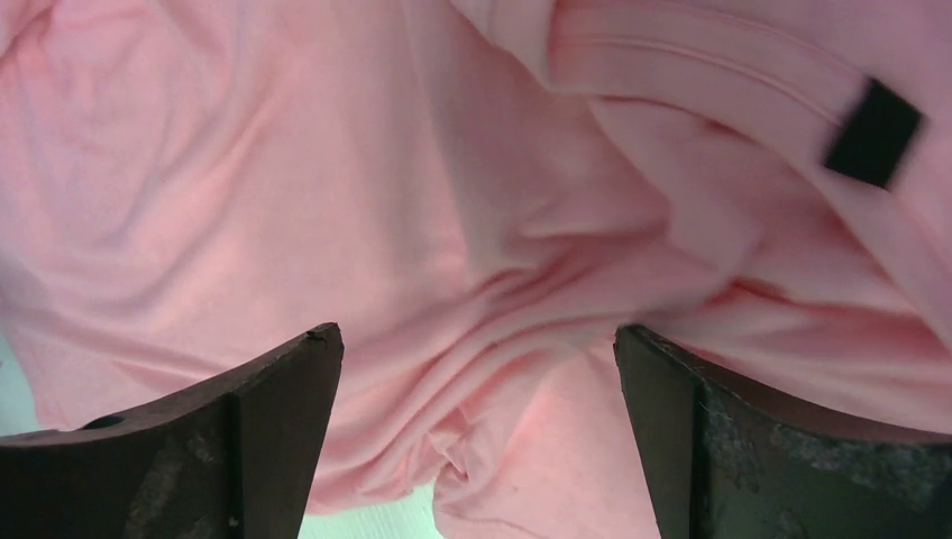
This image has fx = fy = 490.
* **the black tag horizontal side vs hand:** right
